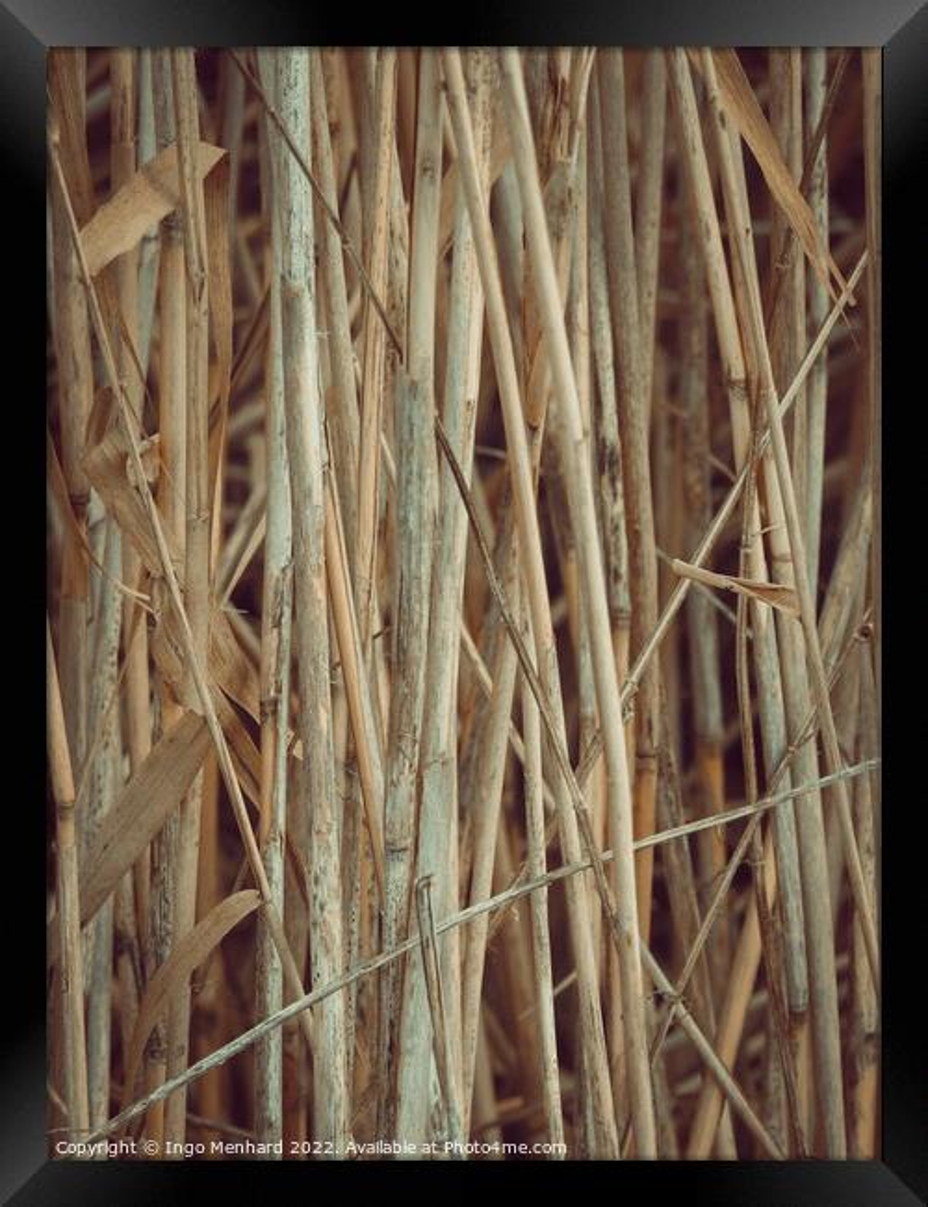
need distance the bamboo-like stalk at (x=533, y=572) to the curled dry leaf at (x=771, y=162)
(A) 8 cm
(B) 14 cm
B
Let me know the depth of the bamboo-like stalk at (x=533, y=572).
(A) 74 cm
(B) 44 cm
B
Please verify whether the lens is less than 100 cm from the spot at pixel (x=67, y=526).
(A) No
(B) Yes
B
Compute the norm of the vector from the spot at pixel (x=695, y=500) to the spot at pixel (x=67, y=526).
(A) 55 cm
(B) 18 cm
(C) 32 cm
(D) 97 cm
B
How far does the spot at pixel (x=474, y=648) sit from the spot at pixel (x=455, y=985)?
(A) 16 cm
(B) 9 cm
B
what is distance of the curled dry leaf at (x=771, y=162) to the camera
(A) 35 cm
(B) 49 cm
B
Give me the range from the camera to the spot at pixel (x=695, y=500).
(A) 114 cm
(B) 54 cm
B
